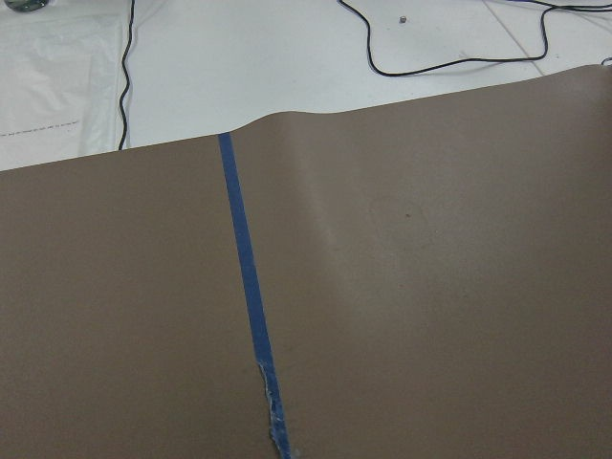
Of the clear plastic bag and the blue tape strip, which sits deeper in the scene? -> The clear plastic bag
